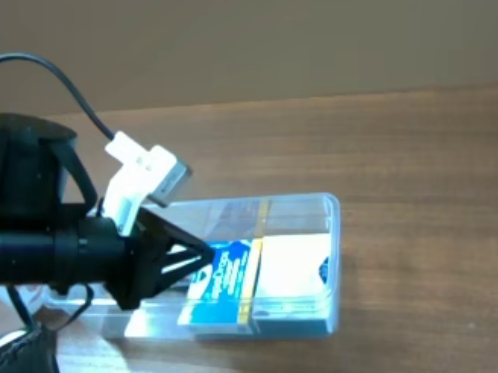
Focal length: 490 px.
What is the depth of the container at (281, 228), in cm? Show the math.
Actual span ≈ 15.4 cm
Opposite edges: (207, 200), (209, 337)
Span in pixels = √((209 - 207)² + (337 - 200)²) = 137 px
Distance from the camera = focal length · actual span / span in pixels = 490 · 15.4 / 137 = 55.1 cm
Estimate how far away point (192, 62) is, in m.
0.818
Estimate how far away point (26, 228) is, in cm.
34.9
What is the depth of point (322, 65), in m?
0.781
